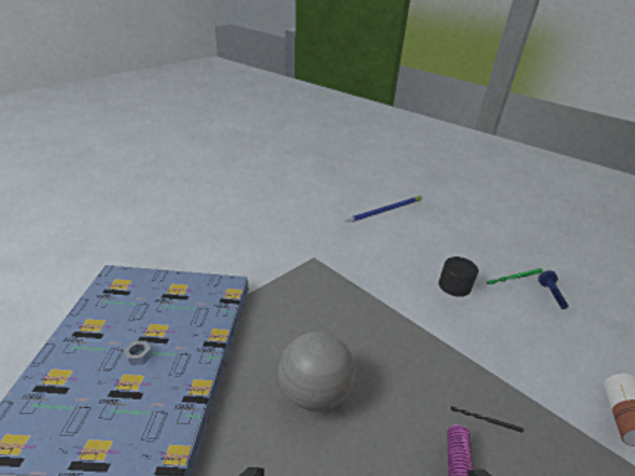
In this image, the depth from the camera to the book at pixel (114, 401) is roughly 28 cm.
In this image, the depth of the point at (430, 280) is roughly 43 cm.
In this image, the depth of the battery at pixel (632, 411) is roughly 27 cm.
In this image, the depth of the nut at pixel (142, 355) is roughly 30 cm.
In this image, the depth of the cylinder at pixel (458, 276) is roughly 39 cm.
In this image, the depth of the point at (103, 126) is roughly 72 cm.
